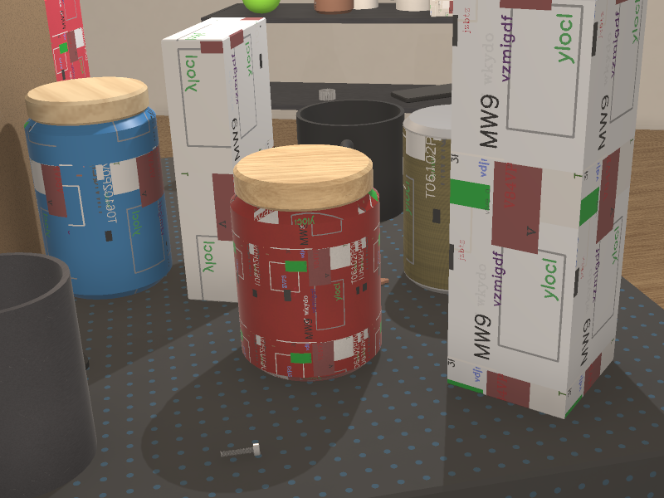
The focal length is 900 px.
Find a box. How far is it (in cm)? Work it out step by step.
Pixel: (214, 137)
Opposite edges: (212, 17), (230, 301)
Span in pixels = sqrt((230 - 212)^2 + (301 - 17)^2) = 285 px
Real span: about 18.5 cm
Depth = focal length * real span / span in pixels = 900 * 18.5 / 285 = 58.4 cm
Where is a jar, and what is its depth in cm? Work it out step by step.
Pixel: (100, 183)
Opposite edges: (85, 78), (110, 298)
Span in pixels = sqrt((110 - 85)^2 + (298 - 78)^2) = 221 px
Real span: about 14.6 cm
Depth = focal length * real span / span in pixels = 900 * 14.6 / 221 = 59.5 cm
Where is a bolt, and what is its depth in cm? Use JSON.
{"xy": [247, 450], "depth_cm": 42.9}
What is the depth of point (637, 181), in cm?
305.7
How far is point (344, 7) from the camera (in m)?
1.565
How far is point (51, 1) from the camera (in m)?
0.715
